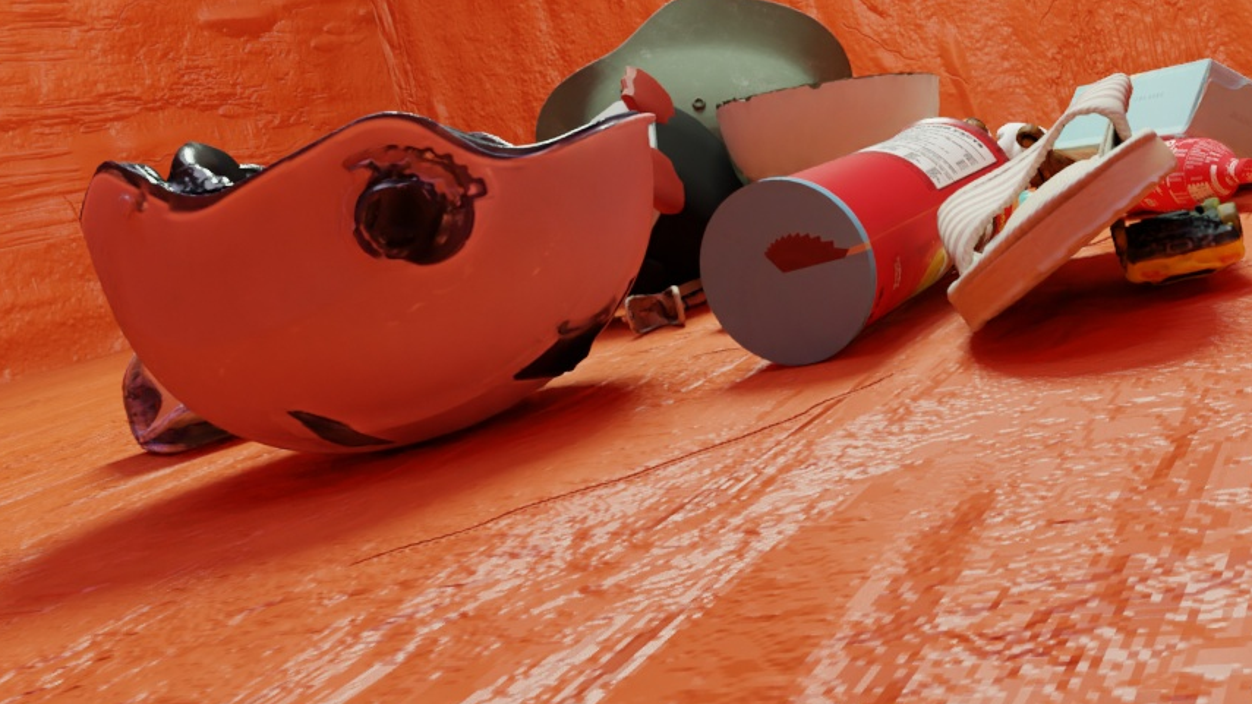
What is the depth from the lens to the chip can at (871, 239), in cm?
66.1
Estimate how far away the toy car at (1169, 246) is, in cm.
55.3
